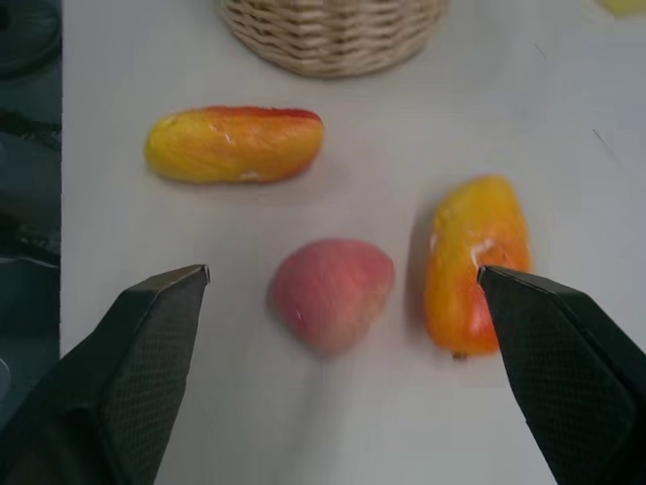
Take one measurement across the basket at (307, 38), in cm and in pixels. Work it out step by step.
Physical span ≈ 14.8 cm
Endpoints: (239, 38), (428, 38)
Span in the image = 428 - 239 = 189 px
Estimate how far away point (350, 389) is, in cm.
22.0
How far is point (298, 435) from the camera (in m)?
0.208
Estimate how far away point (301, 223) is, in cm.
26.9
